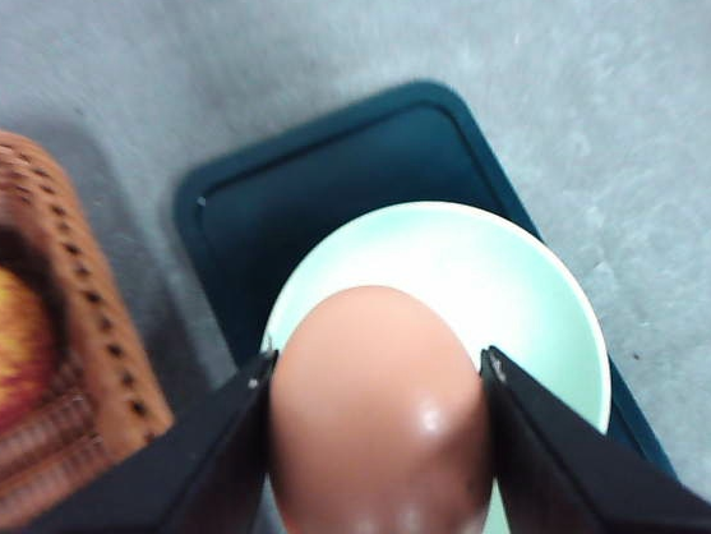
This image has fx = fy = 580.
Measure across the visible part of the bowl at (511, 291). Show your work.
True span ≈ 12.5 cm
Edge pixels: (299, 264), (601, 335)
Apparent span = √((601 − 299)² + (335 − 264)²) = 310 px
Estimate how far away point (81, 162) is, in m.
0.29
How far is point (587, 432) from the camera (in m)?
0.09
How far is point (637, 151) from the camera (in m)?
0.33
